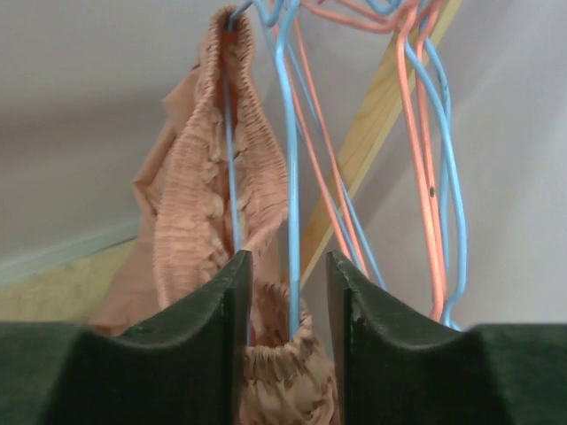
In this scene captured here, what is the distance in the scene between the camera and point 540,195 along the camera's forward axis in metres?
0.280

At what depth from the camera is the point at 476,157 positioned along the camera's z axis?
0.309 m

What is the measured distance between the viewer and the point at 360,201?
0.430 m

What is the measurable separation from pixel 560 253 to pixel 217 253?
256 millimetres

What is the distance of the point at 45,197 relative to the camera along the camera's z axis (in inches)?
19.27

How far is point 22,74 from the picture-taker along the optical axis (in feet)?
1.216

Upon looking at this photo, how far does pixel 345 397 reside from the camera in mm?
103

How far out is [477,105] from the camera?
0.971 feet

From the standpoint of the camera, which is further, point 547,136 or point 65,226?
point 65,226

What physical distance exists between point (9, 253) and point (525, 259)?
610 millimetres

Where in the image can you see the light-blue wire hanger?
(294, 177)

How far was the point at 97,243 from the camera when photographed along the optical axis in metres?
0.594

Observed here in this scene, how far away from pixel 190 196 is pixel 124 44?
11.39 inches

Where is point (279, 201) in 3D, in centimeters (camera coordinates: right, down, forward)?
(-0.2, -0.6, 19.4)

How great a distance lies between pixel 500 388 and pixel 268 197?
0.548 feet

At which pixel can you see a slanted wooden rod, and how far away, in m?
(371,115), 0.259 m

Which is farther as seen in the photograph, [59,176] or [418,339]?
[59,176]

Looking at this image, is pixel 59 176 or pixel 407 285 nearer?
pixel 407 285

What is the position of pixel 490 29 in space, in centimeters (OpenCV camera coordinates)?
(14.8, -13.1, 27.0)

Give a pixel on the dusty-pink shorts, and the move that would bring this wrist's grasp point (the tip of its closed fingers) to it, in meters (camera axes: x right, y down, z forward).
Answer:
[203,177], offset (-0.044, -0.036, 0.051)
